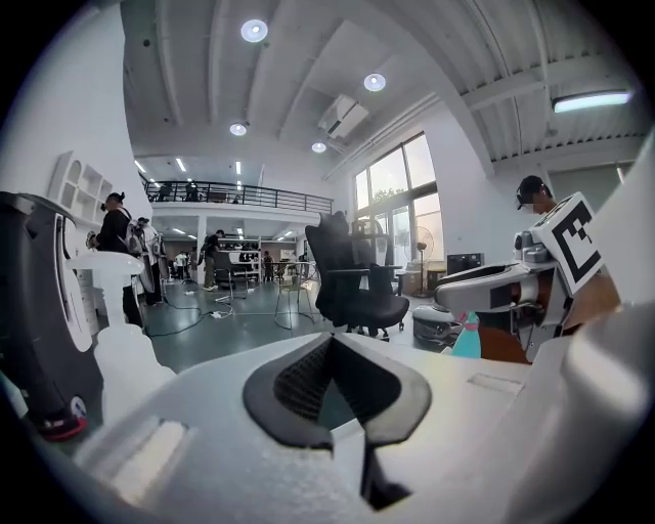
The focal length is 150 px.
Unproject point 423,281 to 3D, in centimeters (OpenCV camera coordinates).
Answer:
(200.9, 48.4, 299.8)

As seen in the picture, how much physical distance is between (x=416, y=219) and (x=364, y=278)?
3.43 m

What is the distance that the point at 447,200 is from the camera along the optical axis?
278.0 cm

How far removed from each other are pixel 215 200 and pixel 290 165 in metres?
3.17

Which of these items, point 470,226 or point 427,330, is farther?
point 470,226

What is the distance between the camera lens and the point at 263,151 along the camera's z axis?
5028 mm

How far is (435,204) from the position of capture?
10.922 ft

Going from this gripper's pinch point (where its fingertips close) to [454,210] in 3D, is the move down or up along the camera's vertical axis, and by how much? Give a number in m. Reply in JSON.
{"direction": "up", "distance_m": 1.095}

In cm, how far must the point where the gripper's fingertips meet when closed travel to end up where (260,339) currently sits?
159.4

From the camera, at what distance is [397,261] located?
455.7cm

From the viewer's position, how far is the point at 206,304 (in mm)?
2203

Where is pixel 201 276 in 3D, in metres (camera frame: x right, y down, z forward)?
(-3.941, 0.539, 3.958)

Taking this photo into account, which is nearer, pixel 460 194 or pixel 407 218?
pixel 460 194

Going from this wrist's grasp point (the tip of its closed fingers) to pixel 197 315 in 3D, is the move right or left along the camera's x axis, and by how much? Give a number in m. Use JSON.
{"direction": "left", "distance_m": 1.845}

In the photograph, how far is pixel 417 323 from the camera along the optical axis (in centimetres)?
136.6

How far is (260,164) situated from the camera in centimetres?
514.0

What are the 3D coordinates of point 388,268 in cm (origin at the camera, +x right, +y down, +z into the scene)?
(51.2, 8.0, 128.7)

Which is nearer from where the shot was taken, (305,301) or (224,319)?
(224,319)

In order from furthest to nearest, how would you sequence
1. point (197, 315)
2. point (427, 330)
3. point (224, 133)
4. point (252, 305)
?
point (224, 133) > point (252, 305) > point (197, 315) > point (427, 330)

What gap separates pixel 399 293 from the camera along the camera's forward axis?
1510mm

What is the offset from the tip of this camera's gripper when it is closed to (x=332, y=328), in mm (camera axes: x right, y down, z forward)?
(25, 729, 1563)

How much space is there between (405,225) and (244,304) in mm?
4507

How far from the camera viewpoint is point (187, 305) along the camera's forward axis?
203.5cm

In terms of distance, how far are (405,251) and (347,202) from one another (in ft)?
10.42

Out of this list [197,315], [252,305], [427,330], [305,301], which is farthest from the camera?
[305,301]

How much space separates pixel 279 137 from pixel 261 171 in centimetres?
153.0

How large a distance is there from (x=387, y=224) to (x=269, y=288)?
4.09 m
